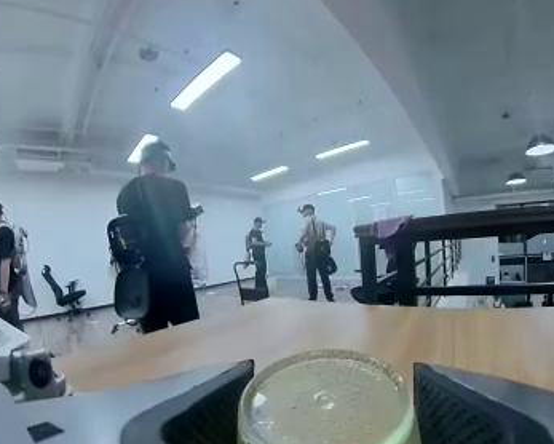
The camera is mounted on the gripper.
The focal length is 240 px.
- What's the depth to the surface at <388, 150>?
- 5.11 metres
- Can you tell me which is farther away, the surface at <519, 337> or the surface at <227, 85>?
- the surface at <227, 85>
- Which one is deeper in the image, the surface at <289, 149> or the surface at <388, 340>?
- the surface at <289, 149>
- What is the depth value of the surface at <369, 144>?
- 5.11 metres
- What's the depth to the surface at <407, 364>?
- 0.30 metres
